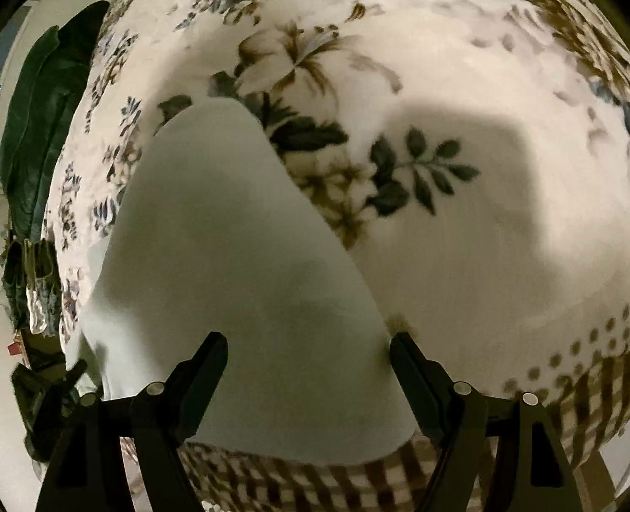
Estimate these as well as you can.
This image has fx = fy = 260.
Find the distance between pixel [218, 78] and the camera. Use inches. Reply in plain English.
Seen from the camera, pixel [218, 78] lies at a depth of 7.2 inches.
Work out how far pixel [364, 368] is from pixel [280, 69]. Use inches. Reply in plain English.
In the real scene, pixel [364, 368] and pixel [280, 69] are separated by 8.0 inches, point to point.
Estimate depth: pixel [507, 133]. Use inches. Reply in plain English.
Pixel [507, 133] has a depth from the camera of 4.1 inches.
